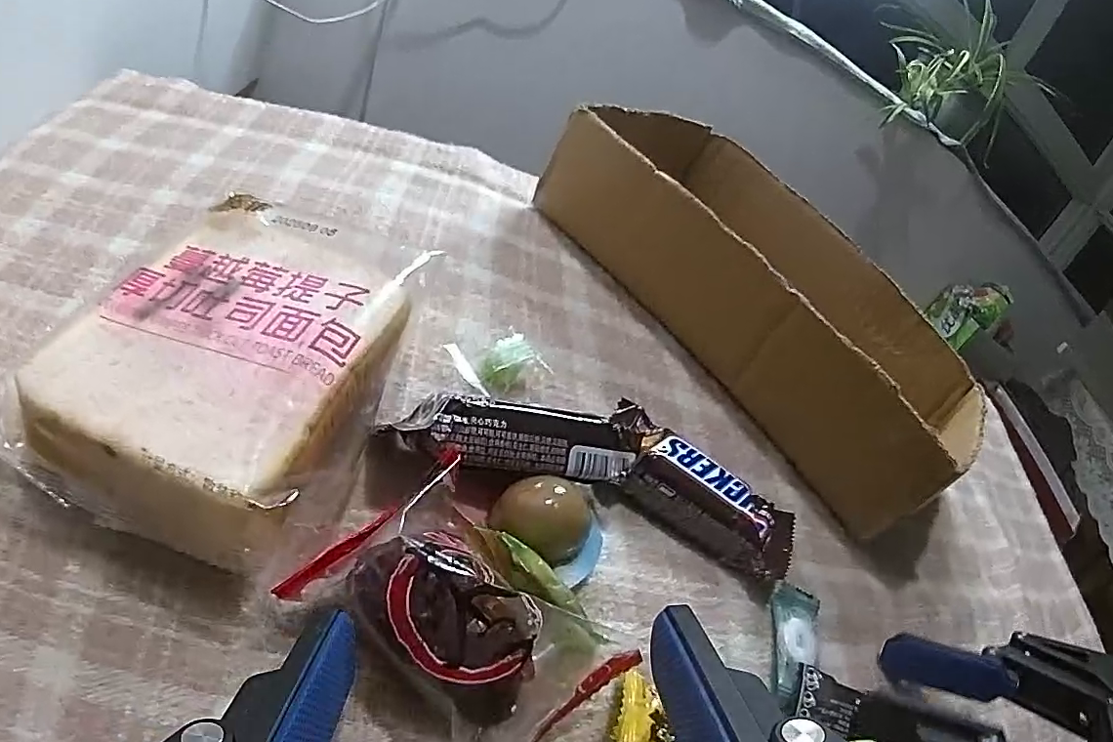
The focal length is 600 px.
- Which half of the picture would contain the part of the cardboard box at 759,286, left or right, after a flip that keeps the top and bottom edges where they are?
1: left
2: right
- 1: left
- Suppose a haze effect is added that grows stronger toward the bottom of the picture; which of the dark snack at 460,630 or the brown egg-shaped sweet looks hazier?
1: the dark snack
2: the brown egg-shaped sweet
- 1: the dark snack
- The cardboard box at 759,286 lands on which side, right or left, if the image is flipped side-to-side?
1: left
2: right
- 1: left
